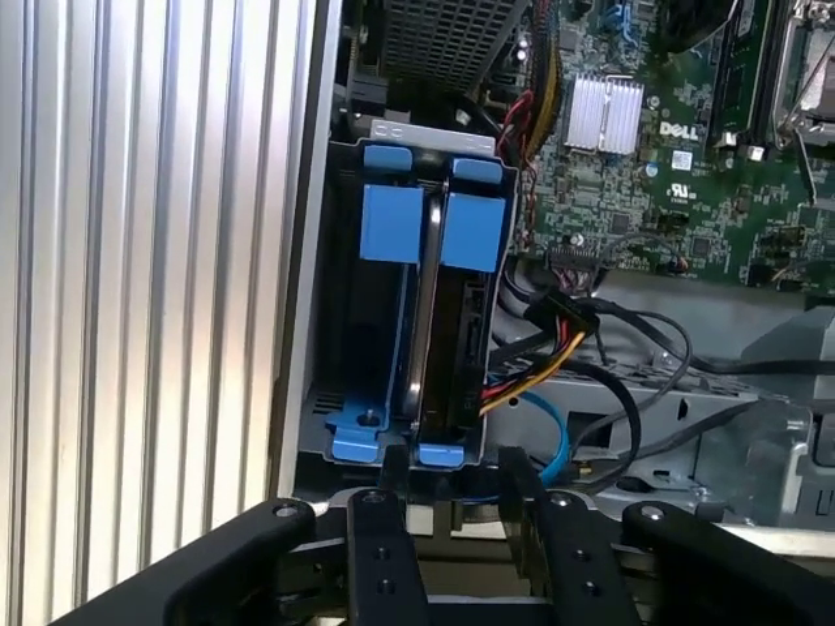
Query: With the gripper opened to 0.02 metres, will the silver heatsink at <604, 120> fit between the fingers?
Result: no
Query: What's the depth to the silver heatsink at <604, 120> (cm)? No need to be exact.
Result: ~32 centimetres
